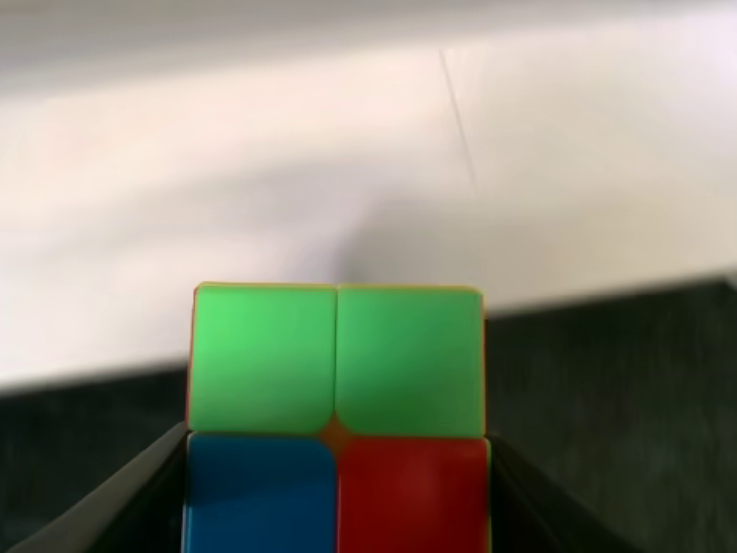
The segment joining the point at (149, 195) and the shelf at pixel (571, 169) has a length of 0.198 meters.
The shelf at pixel (571, 169) appears at a camera distance of 0.244 meters.
In this image, the depth of the point at (281, 60) is roughly 0.257 meters.
The point at (86, 334) has a depth from the camera of 0.200 meters.
Between the point at (317, 195) and the point at (281, 60), the distance is 0.082 meters.
